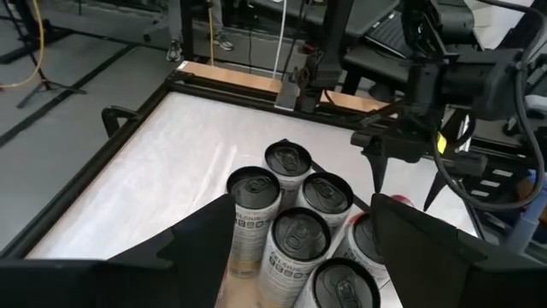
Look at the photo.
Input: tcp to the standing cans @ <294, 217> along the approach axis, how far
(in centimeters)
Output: roughly 12.2 cm
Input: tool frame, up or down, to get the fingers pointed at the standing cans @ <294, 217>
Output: down
